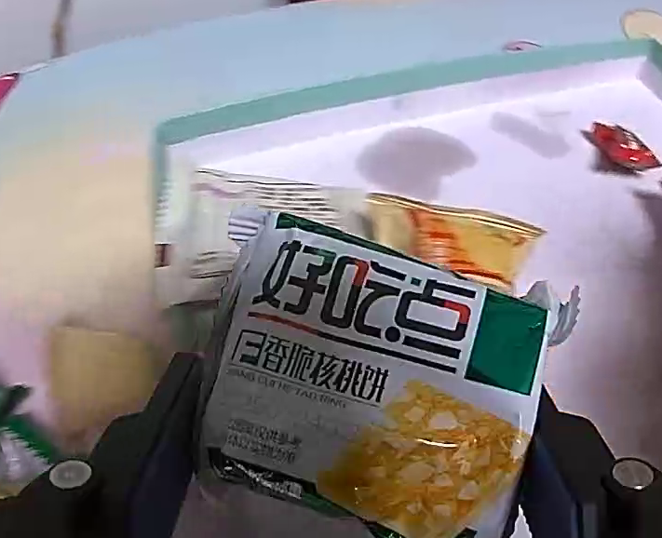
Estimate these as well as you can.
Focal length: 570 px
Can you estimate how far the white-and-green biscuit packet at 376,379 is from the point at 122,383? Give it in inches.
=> 4.5 inches.
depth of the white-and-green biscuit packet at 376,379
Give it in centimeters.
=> 9.9 centimeters.
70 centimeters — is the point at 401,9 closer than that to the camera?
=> Yes.
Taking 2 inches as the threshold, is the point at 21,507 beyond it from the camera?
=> Yes.
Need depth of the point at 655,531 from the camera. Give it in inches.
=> 2.5 inches.
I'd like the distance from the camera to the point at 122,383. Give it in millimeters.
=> 180 millimeters.
